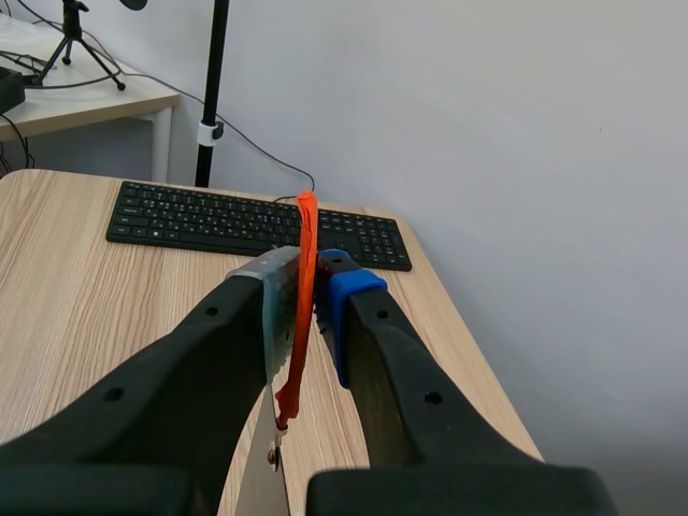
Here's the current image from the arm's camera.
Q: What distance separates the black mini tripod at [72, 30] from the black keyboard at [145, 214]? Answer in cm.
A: The estimated distance from the black keyboard at [145, 214] to the black mini tripod at [72, 30] is 48.3 centimeters.
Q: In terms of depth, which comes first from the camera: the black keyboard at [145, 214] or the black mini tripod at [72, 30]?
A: Comparing how far the black keyboard at [145, 214] and the black mini tripod at [72, 30] are from the camera, the nearer is the black keyboard.
